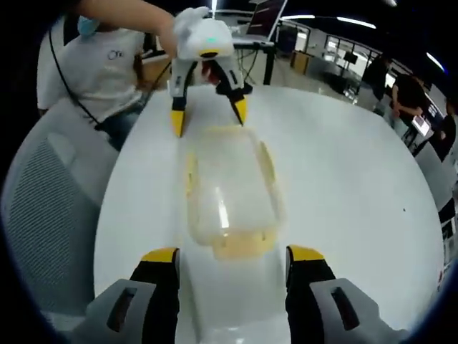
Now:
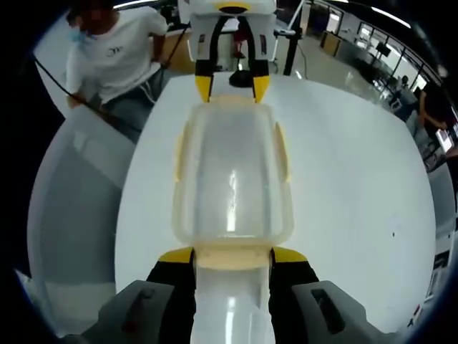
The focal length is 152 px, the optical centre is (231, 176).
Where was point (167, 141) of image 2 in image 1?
[154, 145]
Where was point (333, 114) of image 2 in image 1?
[319, 114]
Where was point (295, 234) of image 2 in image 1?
[321, 227]
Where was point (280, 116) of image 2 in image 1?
[272, 117]
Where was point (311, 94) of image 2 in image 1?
[295, 99]
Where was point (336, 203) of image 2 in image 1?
[348, 189]
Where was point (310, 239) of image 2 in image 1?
[337, 228]
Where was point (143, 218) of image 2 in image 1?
[128, 235]
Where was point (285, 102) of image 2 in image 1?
[274, 106]
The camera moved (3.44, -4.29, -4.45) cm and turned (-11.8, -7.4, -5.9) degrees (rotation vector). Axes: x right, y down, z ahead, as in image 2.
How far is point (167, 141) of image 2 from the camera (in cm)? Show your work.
In image 1: (154, 145)
Lens distortion: too large to triangulate
Estimated depth ~ 27.5 cm
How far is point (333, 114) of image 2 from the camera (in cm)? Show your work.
In image 1: (319, 114)
Lens distortion: too large to triangulate
Estimated depth ~ 31.7 cm
